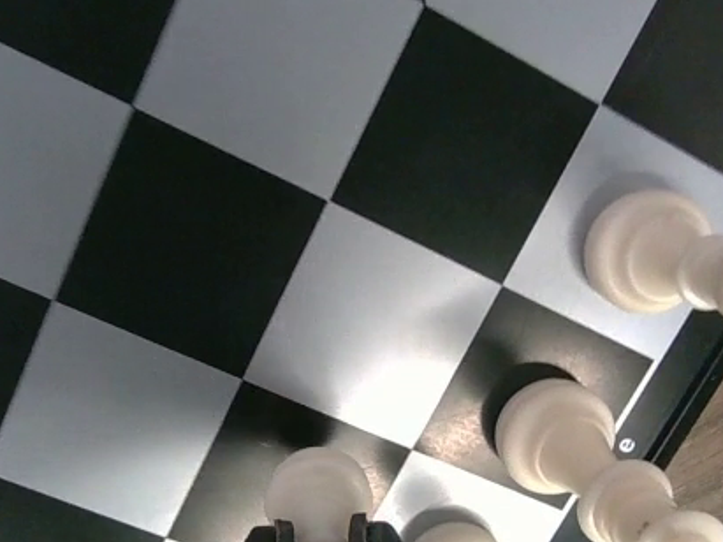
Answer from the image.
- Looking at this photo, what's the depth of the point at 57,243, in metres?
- 0.101 m.
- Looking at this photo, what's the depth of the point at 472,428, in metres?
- 0.118 m.
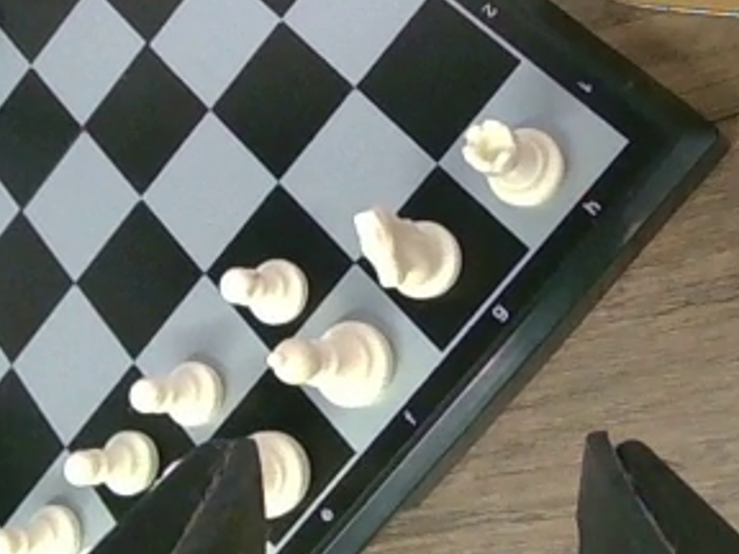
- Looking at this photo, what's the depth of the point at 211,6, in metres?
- 0.276 m.
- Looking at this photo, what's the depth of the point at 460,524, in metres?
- 0.247 m.
